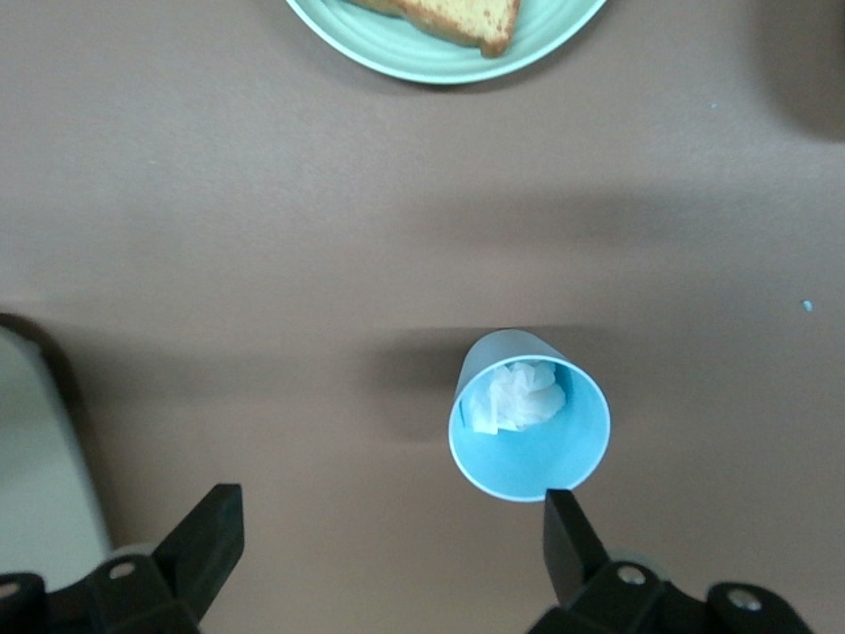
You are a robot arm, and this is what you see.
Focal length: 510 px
Can you see the green plate? (yes/no)
Answer: yes
